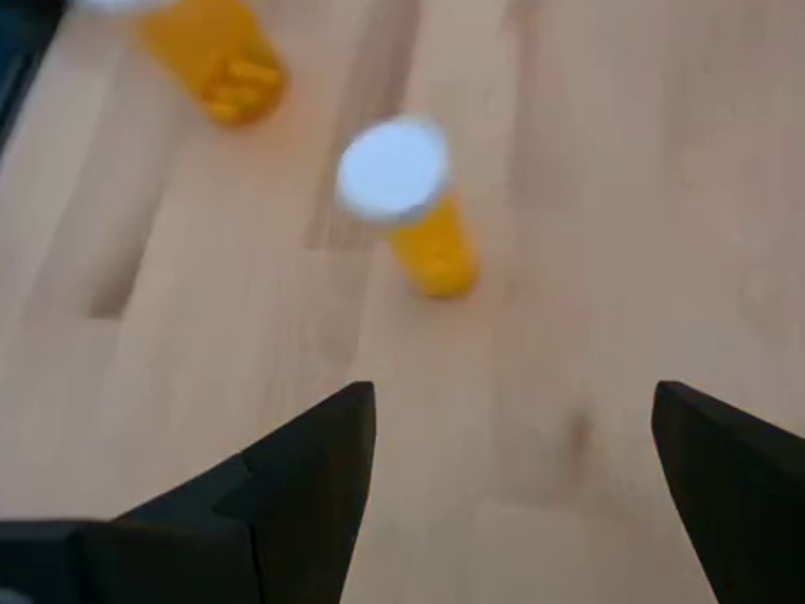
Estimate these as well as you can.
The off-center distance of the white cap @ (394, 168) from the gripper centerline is 2.5 centimetres left.
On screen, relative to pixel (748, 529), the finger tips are higher.
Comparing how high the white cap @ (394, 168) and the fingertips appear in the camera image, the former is higher.
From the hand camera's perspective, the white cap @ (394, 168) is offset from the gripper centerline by 3.9 centimetres up.
